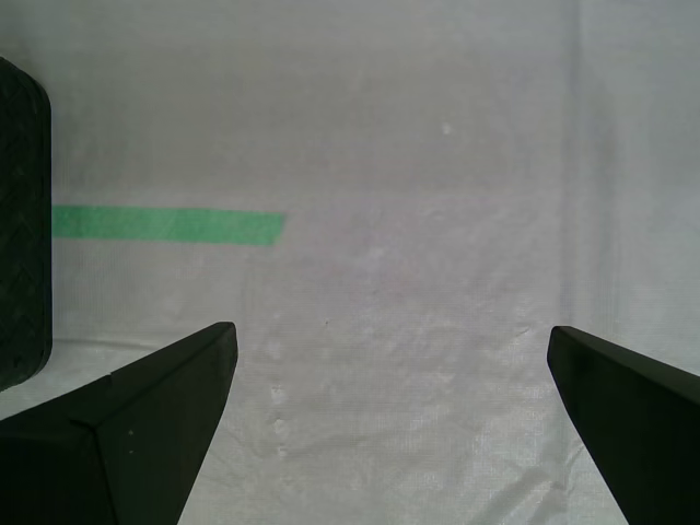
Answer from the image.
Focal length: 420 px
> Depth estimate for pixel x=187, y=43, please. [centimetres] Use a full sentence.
As far as I can tell, pixel x=187, y=43 is 24.4 cm from the camera.
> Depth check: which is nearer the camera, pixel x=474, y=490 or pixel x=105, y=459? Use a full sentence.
In the depth comparison of pixel x=474, y=490 and pixel x=105, y=459, the closer one is pixel x=105, y=459.
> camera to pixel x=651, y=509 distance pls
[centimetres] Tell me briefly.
Measured from the camera, pixel x=651, y=509 is 7.4 cm away.
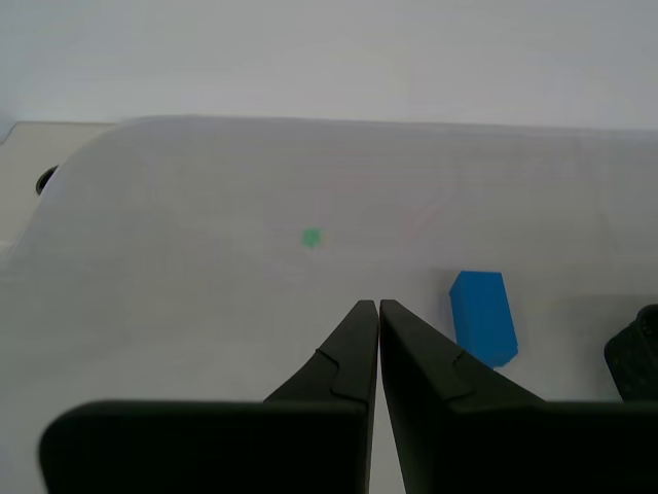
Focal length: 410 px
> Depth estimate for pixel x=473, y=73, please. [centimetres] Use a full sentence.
As far as I can tell, pixel x=473, y=73 is 47.7 cm from the camera.
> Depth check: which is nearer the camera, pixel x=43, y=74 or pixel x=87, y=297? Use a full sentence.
In the depth comparison of pixel x=43, y=74 and pixel x=87, y=297, the closer one is pixel x=87, y=297.
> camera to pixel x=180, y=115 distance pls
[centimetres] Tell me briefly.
Measured from the camera, pixel x=180, y=115 is 52.4 cm away.
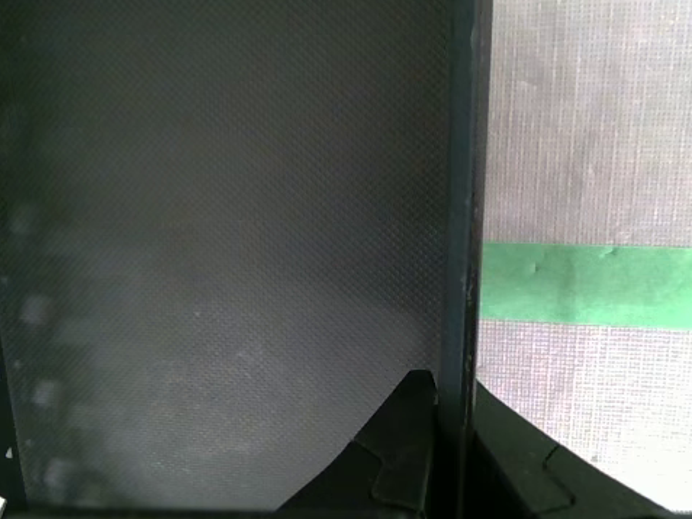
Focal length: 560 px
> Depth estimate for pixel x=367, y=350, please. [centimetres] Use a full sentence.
As far as I can tell, pixel x=367, y=350 is 14.3 cm from the camera.
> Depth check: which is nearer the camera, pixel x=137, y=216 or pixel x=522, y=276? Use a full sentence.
In the depth comparison of pixel x=137, y=216 and pixel x=522, y=276, the closer one is pixel x=522, y=276.
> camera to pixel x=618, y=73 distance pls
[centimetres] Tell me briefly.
Measured from the camera, pixel x=618, y=73 is 12.2 cm away.
